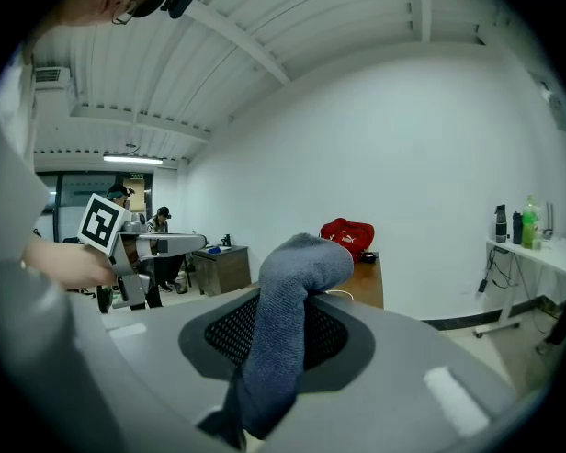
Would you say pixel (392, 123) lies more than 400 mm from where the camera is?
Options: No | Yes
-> Yes
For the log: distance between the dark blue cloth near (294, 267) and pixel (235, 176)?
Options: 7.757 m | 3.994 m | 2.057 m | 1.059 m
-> 2.057 m
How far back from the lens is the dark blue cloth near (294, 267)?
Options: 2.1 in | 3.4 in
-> 3.4 in
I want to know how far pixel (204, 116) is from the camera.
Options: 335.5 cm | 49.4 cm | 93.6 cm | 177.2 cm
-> 177.2 cm
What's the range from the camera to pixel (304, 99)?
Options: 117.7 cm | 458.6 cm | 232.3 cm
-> 117.7 cm
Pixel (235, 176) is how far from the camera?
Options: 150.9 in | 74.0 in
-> 74.0 in
